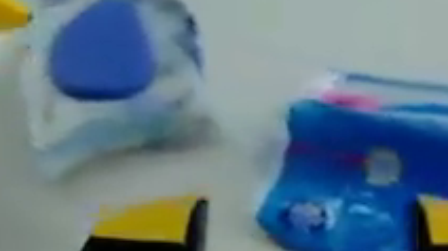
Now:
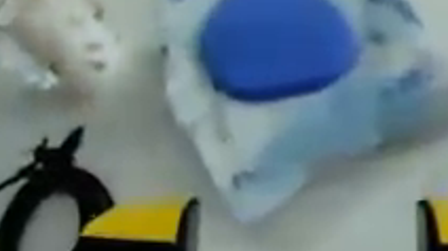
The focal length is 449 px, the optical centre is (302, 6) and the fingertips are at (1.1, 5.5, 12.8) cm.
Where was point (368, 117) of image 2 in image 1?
[142, 125]
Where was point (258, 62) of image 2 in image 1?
[86, 69]
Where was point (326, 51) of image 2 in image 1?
[131, 73]
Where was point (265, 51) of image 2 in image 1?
[92, 62]
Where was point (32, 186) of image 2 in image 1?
out of view
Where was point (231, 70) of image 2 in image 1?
[66, 71]
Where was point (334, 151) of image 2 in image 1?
[112, 143]
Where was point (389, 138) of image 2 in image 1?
[149, 142]
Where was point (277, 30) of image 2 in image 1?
[105, 48]
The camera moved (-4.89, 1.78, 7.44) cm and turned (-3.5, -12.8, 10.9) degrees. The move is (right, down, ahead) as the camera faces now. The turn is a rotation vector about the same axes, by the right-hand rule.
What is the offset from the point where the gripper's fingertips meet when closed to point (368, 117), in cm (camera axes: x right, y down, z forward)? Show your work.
Match in image 1: (142, 125)
Lens distortion: too large to triangulate
Depth: about 17.5 cm
Right of the camera: about 2.7 cm
Down from the camera: about 4.5 cm
Offset = (right, down, depth) - fingertips = (2.7, 4.5, 17.5) - (1.1, 5.5, 12.8) = (1.6, -1.0, 4.7) cm
Between the fingers? no
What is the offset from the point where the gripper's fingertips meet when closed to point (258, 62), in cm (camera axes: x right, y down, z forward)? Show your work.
Match in image 1: (86, 69)
Lens distortion: too large to triangulate
Depth: about 22.0 cm
Right of the camera = (x - centre x) * depth / focal length = (258 - 302) * 22.0 / 449 = -2.2 cm
Down from the camera = (y - centre y) * depth / focal length = (62 - 6) * 22.0 / 449 = 2.7 cm
Offset = (right, down, depth) - fingertips = (-2.2, 2.7, 22.0) - (1.1, 5.5, 12.8) = (-3.3, -2.8, 9.2) cm
Between the fingers? no
